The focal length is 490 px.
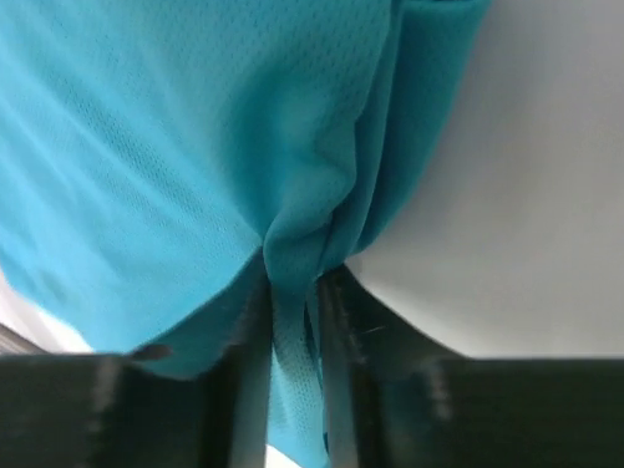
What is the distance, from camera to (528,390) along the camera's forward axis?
35mm

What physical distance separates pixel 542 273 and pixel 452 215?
2.4 cm

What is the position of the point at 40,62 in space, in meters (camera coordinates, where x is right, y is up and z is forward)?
(-0.096, 0.060, 0.171)

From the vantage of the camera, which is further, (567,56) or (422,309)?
(422,309)

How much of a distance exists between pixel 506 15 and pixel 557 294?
0.207 ft

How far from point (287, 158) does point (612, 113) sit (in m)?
0.073

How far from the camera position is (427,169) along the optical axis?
118 millimetres

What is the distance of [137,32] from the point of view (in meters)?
0.136

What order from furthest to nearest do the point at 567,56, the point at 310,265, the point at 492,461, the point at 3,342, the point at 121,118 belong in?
the point at 3,342, the point at 121,118, the point at 310,265, the point at 567,56, the point at 492,461

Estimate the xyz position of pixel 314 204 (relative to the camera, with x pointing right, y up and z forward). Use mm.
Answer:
(0, 7, 124)

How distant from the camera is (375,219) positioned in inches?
4.92

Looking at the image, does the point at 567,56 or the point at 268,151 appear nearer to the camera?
the point at 567,56

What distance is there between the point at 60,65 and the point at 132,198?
51mm

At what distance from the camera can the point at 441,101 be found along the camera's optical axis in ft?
0.365

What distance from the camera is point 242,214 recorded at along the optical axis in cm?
14.9

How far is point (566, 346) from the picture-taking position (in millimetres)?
122

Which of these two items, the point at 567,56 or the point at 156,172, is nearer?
the point at 567,56

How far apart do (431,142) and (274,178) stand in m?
0.044

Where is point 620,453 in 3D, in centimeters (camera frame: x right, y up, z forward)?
(2.0, -1.5, 3.3)

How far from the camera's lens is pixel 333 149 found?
0.121 m

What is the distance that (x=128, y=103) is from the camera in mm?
157

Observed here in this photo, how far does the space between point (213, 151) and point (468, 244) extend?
7.3 cm

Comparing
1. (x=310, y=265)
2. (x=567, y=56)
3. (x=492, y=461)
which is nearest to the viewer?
(x=492, y=461)
